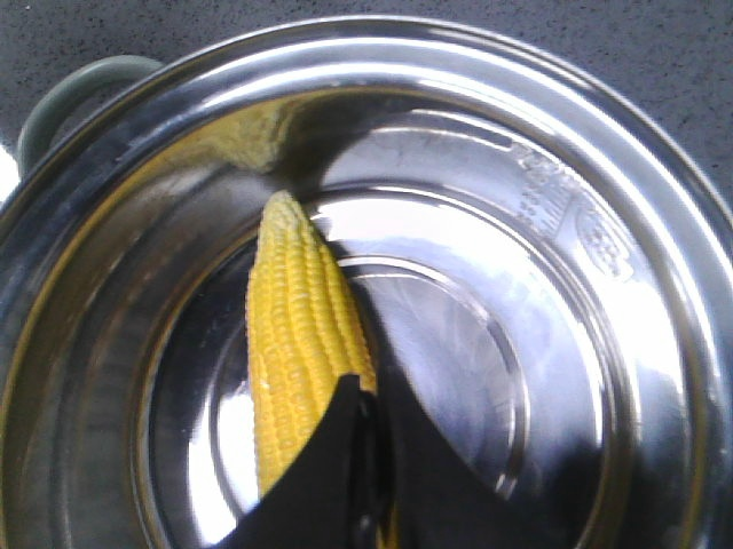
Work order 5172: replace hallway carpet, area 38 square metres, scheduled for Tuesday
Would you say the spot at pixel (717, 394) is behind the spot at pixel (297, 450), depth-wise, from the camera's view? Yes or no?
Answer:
no
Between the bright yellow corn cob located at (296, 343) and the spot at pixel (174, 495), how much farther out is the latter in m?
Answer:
0.045
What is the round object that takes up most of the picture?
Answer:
It is a shiny metal bowl or pan.
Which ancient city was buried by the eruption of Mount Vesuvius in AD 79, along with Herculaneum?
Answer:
Pompeii was buried by that eruption.
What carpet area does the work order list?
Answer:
The work order lists 38 square metres.
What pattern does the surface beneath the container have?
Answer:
It has a fine speckled pattern.
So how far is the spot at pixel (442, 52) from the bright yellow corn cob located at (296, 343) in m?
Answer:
0.100
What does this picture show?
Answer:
A yellow corn cob lies in a shiny metal bowl on a dark speckled surface, with a dark gripper reaching in from the bottom.
